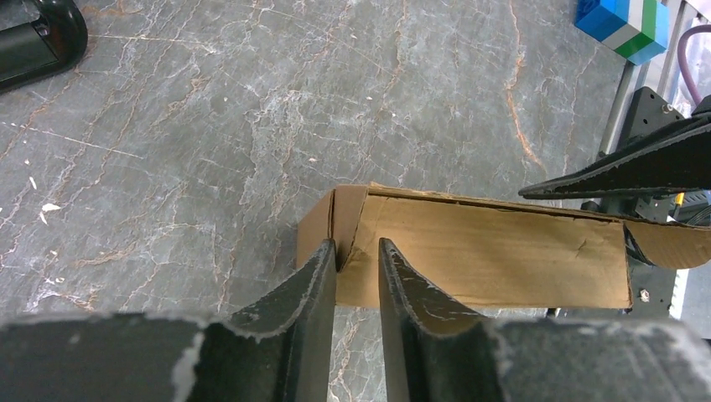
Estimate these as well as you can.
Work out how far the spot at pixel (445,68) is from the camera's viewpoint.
approximately 32.7 cm
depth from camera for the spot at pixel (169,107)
approximately 24.1 cm
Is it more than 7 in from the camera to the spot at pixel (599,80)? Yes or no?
yes
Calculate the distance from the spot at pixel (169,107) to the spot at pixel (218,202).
approximately 7.3 cm
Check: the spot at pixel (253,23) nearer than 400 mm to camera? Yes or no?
yes
